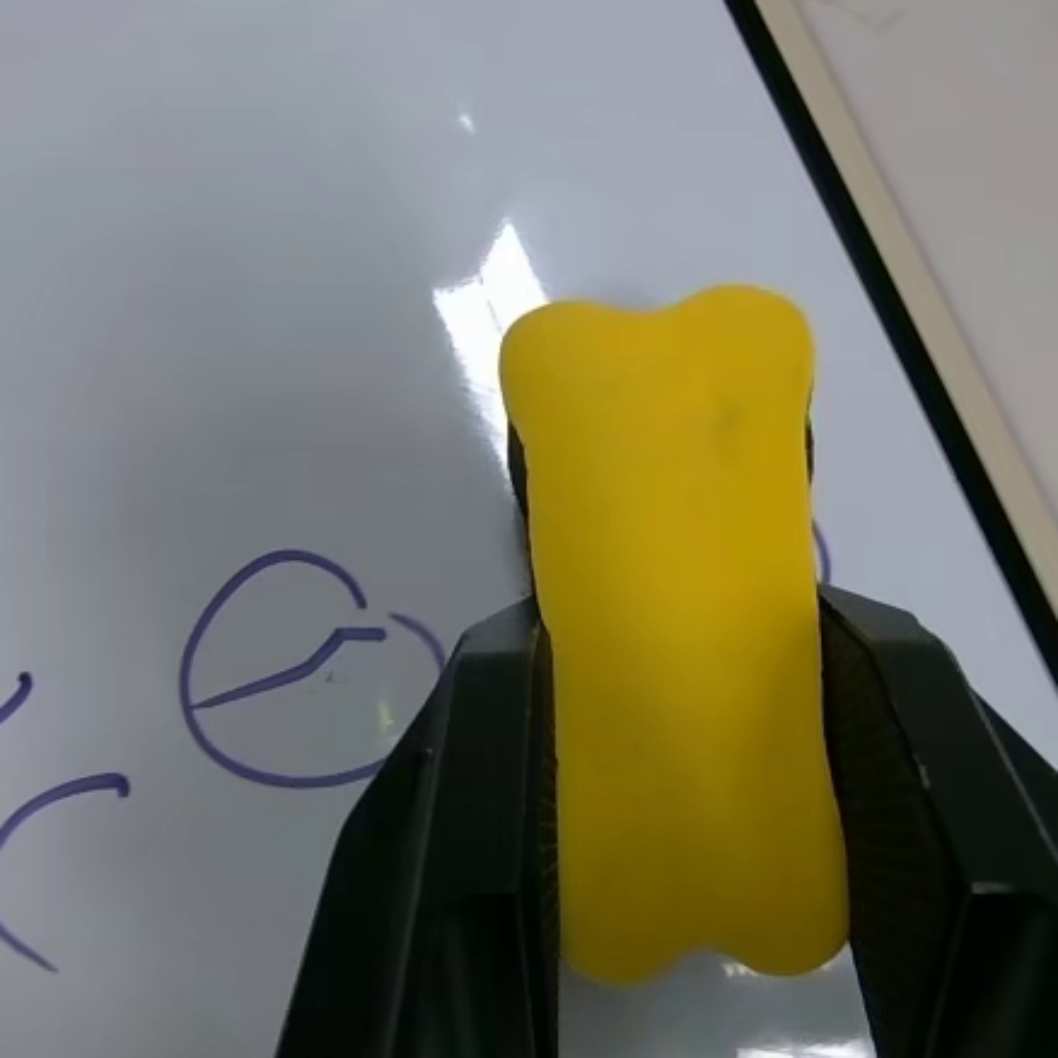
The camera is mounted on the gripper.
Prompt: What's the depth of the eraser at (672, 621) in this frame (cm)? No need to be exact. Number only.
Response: 9

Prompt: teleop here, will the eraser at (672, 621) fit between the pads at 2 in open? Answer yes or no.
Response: yes

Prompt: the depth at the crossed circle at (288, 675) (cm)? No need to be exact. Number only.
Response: 12

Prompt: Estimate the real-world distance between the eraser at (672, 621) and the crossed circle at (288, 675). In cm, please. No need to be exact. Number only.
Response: 6

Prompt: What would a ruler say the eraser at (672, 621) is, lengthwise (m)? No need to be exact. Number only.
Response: 0.06

